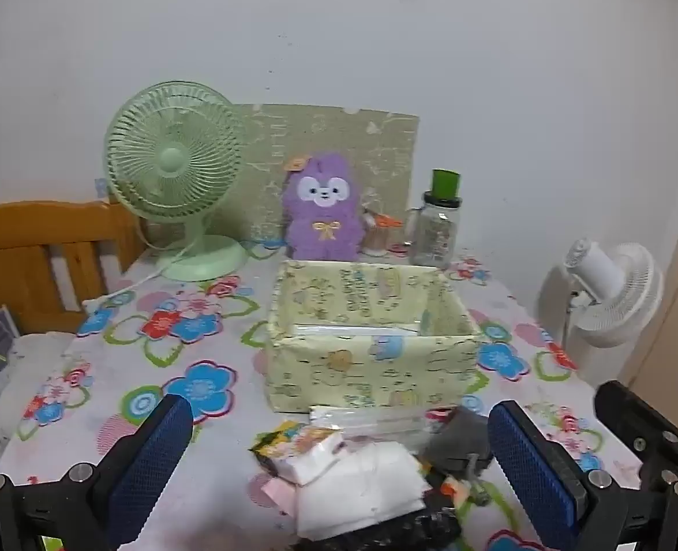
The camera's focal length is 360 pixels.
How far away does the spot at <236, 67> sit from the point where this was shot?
Close to 22.8 in.
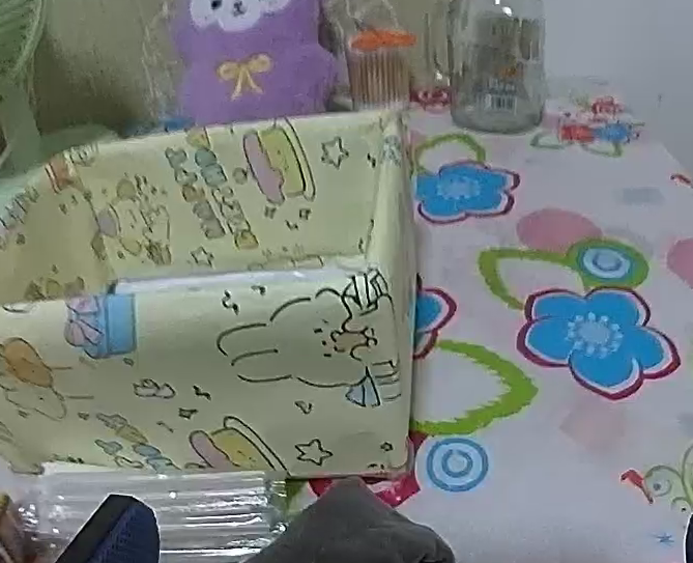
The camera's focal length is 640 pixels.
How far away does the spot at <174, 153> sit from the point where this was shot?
Close to 13.0 in.
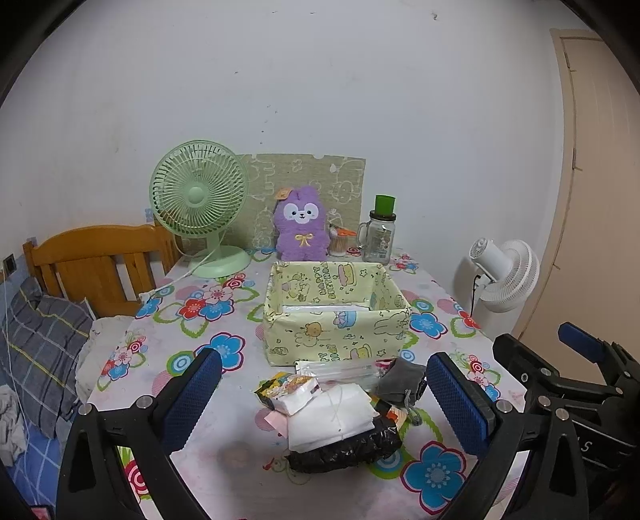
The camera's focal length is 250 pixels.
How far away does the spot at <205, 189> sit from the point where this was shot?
Close to 16.7 in.
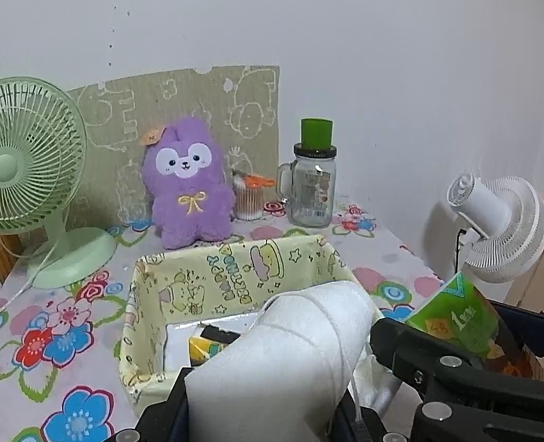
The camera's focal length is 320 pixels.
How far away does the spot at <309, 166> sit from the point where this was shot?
Close to 20.9 in.
